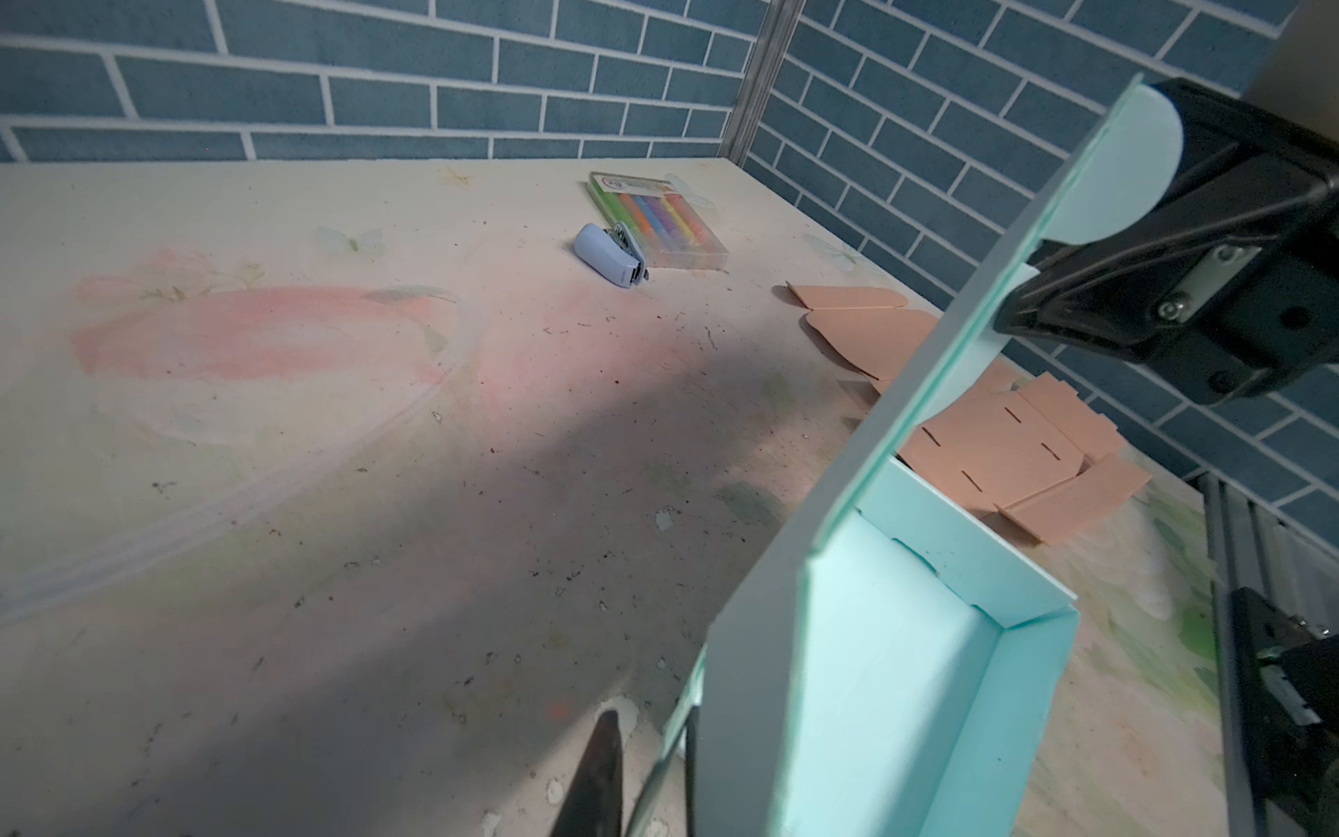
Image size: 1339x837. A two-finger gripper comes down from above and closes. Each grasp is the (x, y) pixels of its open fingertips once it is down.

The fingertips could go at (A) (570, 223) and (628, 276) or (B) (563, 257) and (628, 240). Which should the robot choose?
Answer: B

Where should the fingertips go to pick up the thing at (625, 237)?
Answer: [[563, 247], [659, 279]]

